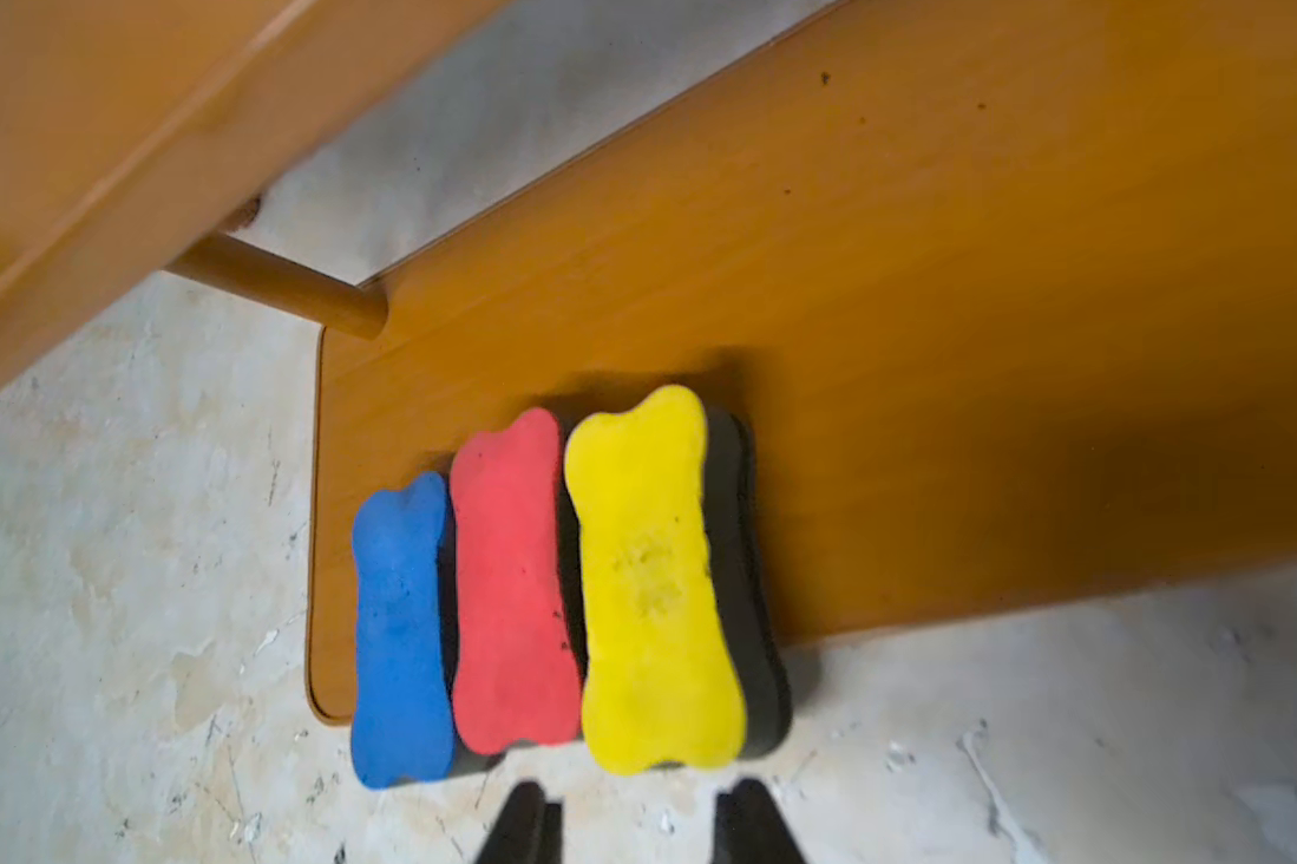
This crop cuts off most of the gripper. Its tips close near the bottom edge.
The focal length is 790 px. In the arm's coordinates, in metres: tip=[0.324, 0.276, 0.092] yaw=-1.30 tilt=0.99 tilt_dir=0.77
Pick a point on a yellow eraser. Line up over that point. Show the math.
Yellow eraser: at (666, 709)
Spot straight below the gripper: (860, 771)
Gap right in the image ~ -0.025 m
Gap up in the image ~ 0.011 m
Image right, in the arm's axes = (cos(yaw), sin(yaw)) = (cos(-1.30), sin(-1.30)) = (0.267, -0.964)
Image up, in the arm's axes = (-sin(yaw), cos(yaw)) = (0.964, 0.267)
Move = gap right * image right + gap up * image up = -0.025 * (0.267, -0.964) + 0.011 * (0.964, 0.267) = (0.004, 0.027) m
New position = tip + move = (0.324, 0.276) + (0.004, 0.027) = (0.328, 0.303) m
Length of the move = sqrt(0.004**2 + 0.027**2) = 0.027 m
Lined up before the move (within 0.02 m)? 0.027 >= 0.02, so no
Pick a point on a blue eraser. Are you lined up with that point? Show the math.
Blue eraser: at (406, 734)
Spot straight below the gripper: (860, 771)
Gap right in the image ~ -0.098 m
Gap up in the image ~ 0.004 m
Image right, in the arm's axes = (cos(yaw), sin(yaw)) = (cos(-1.30), sin(-1.30)) = (0.267, -0.964)
Image up, in the arm's axes = (-sin(yaw), cos(yaw)) = (0.964, 0.267)
Move = gap right * image right + gap up * image up = -0.098 * (0.267, -0.964) + 0.004 * (0.964, 0.267) = (-0.022, 0.096) m
New position = tip + move = (0.324, 0.276) + (-0.022, 0.096) = (0.302, 0.372) m
Length of the move = sqrt((-0.022)**2 + 0.096**2) = 0.098 m
Lined up (within 0.02 m)? 0.098 >= 0.02, so no
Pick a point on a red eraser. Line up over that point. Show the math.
Red eraser: at (517, 691)
Spot straight below the gripper: (860, 771)
Gap right in the image ~ -0.064 m
Gap up in the image ~ 0.014 m
Image right, in the arm's axes = (cos(yaw), sin(yaw)) = (cos(-1.30), sin(-1.30)) = (0.267, -0.964)
Image up, in the arm's axes = (-sin(yaw), cos(yaw)) = (0.964, 0.267)
Move = gap right * image right + gap up * image up = -0.064 * (0.267, -0.964) + 0.014 * (0.964, 0.267) = (-0.004, 0.065) m
New position = tip + move = (0.324, 0.276) + (-0.004, 0.065) = (0.320, 0.341) m
Length of the move = sqrt((-0.004)**2 + 0.065**2) = 0.065 m
Lined up before the move (within 0.02 m)? 0.065 >= 0.02, so no
